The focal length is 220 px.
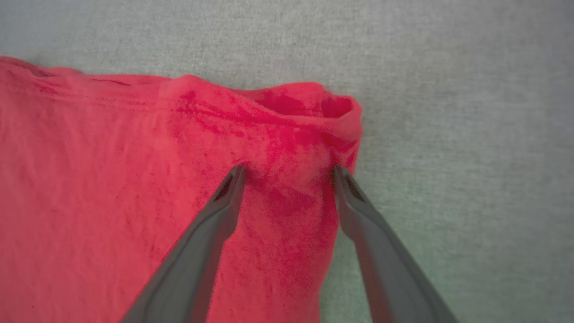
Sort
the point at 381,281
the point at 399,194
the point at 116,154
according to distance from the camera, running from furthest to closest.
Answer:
the point at 116,154
the point at 399,194
the point at 381,281

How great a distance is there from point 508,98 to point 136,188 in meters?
0.226

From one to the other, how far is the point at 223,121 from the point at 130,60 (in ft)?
0.319

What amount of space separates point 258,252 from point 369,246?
0.072m

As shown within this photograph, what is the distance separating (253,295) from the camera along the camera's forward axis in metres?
0.121

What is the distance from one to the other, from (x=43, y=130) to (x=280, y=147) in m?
0.184

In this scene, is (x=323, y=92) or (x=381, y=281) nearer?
(x=381, y=281)

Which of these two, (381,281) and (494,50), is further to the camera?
(494,50)

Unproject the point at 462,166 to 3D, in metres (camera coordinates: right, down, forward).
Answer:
(0.094, 0.004, 0.114)

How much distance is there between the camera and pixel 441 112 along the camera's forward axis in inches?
4.72

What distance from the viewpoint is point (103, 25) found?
17.3cm

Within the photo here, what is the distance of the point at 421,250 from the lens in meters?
0.111

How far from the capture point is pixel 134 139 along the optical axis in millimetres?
145

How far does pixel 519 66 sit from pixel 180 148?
0.665ft

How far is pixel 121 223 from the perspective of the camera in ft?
0.425

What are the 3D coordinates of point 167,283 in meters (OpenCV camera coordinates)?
(-0.031, 0.033, 0.057)

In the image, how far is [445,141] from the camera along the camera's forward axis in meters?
0.117

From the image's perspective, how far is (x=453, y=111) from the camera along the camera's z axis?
4.69 inches

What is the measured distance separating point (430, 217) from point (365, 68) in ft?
0.298

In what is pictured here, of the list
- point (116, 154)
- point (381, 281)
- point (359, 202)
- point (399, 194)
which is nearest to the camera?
point (381, 281)

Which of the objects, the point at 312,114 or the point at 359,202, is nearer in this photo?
the point at 359,202

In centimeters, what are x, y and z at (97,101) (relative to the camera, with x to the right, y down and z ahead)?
(-13.6, -4.2, 15.3)

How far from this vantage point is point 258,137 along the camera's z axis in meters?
0.131
